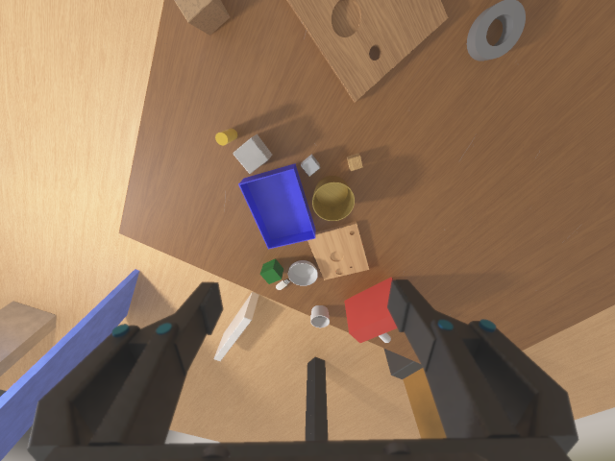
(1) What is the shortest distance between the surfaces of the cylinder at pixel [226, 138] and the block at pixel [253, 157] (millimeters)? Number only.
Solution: 15
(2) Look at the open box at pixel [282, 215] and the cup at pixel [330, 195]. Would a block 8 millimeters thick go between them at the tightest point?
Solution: Yes.
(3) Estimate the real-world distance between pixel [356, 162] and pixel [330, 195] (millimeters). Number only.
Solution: 81
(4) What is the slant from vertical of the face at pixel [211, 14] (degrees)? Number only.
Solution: 0
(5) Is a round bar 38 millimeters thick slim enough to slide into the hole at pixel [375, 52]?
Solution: No.
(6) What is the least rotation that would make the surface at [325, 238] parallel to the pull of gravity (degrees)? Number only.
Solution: 89
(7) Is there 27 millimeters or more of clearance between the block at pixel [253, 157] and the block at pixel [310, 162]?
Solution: Yes.
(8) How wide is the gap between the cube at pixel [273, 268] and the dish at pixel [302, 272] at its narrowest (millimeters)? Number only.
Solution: 13
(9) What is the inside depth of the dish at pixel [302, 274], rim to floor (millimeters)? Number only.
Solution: 20
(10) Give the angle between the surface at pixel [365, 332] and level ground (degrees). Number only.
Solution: 1
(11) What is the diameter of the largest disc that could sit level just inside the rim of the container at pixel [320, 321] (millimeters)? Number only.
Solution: 46
